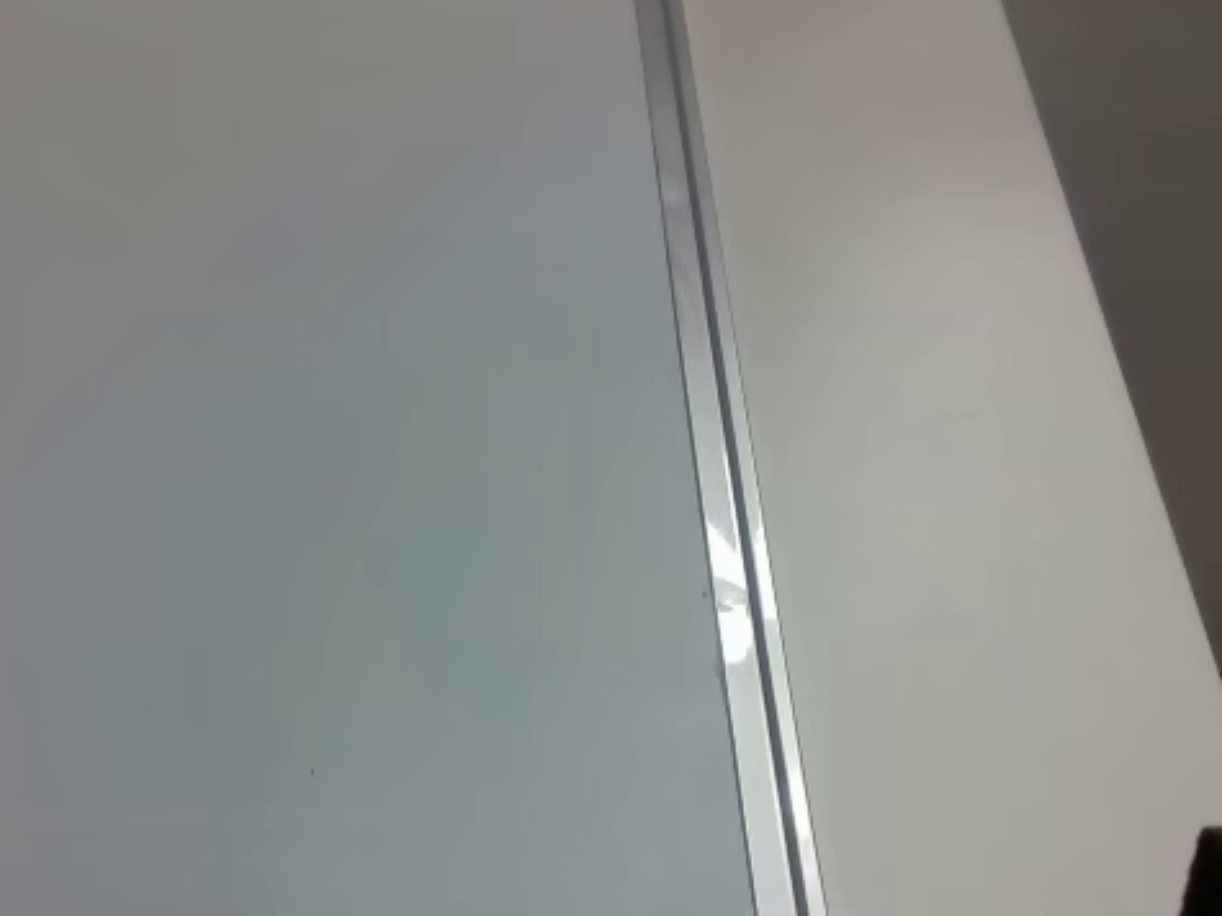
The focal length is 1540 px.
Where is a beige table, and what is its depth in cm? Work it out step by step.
Position in the image: (950, 495)
Edge pixels: (779, 626), (1181, 562)
Apparent span = √((1181 − 779)² + (626 − 562)²) = 407 px
Actual span ≈ 12.0 cm
Depth = focal length × actual span ÷ apparent span = 1540 × 12.0 ÷ 407 = 45.4 cm
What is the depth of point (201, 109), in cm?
55.0
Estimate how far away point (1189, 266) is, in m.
0.777
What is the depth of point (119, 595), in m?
0.417
